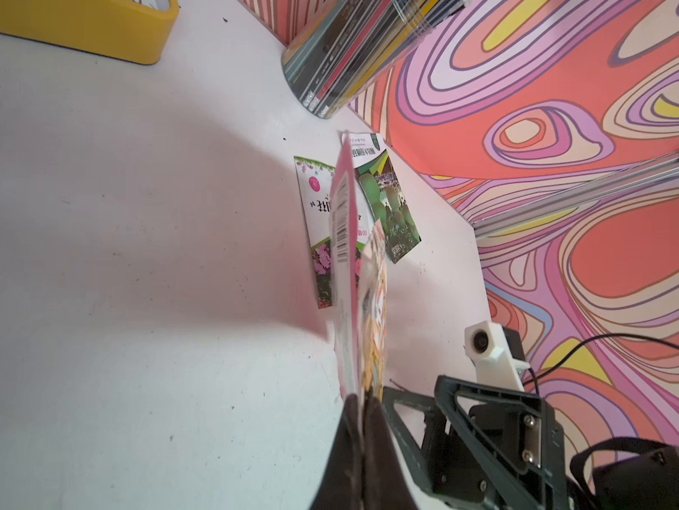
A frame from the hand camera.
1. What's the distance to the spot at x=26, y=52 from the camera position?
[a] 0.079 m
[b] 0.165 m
b
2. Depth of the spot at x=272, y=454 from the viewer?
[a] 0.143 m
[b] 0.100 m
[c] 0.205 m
c
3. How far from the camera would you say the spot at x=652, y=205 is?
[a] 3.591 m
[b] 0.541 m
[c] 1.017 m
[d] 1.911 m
b
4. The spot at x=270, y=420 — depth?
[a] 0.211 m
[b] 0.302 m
a
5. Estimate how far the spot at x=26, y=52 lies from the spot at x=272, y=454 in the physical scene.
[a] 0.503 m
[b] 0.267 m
b
